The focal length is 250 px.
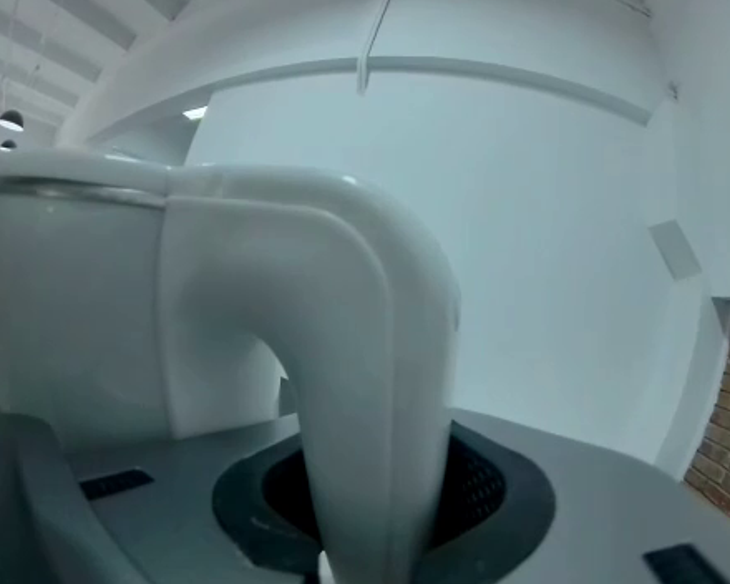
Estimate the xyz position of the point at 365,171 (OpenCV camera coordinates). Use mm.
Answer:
(-2, -441, 863)

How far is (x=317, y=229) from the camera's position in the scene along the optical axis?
0.204ft

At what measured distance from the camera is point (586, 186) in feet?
2.09

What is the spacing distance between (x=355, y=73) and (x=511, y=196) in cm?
84.8

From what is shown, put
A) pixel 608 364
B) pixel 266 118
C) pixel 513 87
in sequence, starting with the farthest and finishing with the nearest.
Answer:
pixel 266 118 > pixel 513 87 > pixel 608 364

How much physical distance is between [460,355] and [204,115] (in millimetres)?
1796

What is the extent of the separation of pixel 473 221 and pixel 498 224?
0.274ft

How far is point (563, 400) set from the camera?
0.67 meters

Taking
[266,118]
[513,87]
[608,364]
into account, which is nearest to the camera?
[608,364]

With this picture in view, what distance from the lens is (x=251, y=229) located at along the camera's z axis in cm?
6.5

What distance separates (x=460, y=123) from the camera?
0.76 metres

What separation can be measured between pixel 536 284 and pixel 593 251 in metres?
0.24

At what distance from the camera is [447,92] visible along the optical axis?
2.536 ft

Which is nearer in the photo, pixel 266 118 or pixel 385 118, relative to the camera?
pixel 385 118

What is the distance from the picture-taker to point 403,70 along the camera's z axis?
0.82 m

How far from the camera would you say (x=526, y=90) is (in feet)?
2.24

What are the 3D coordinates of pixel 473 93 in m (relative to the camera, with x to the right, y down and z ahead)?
(0.403, -0.759, 0.744)

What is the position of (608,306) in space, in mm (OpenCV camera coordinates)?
(807, 57, 622)

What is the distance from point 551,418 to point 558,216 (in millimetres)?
693

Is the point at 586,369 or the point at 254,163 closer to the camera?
the point at 586,369

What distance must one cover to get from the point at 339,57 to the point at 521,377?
1467mm

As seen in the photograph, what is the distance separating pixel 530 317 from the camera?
27.79 inches
